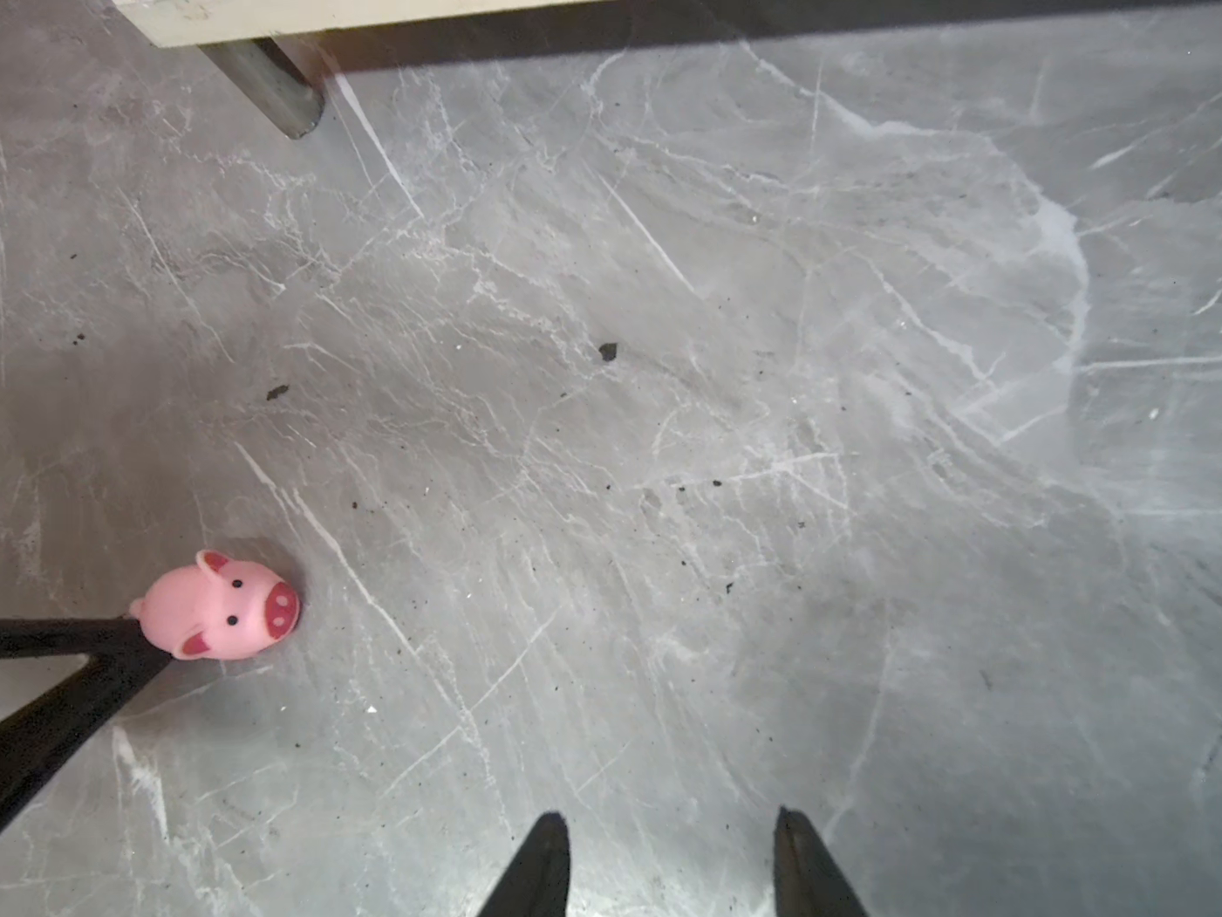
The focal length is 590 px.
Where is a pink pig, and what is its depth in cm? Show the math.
Location: (221, 608)
Endpoints: (189, 566), (247, 657)
Apparent size = sqrt((247 - 189)**2 + (657 - 566)**2) = 108 px
Real size ~ 3.4 cm
Depth = focal length * real size / apparent size = 590 * 3.4 / 108 = 18.6 cm
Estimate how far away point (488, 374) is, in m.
0.213
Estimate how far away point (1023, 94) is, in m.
0.185
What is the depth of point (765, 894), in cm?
14.9
